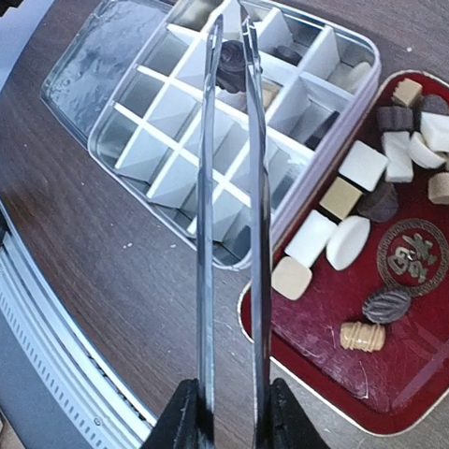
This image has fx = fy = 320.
**Question:** For someone behind the camera facing the same way, is the tray seen at <448, 323> on their right-hand side?
**Answer:** yes

**Question:** One statement says the tray seen at <448, 323> is right of the image centre; another says it is left. Which should be accepted, the first or the second?
**Answer:** the first

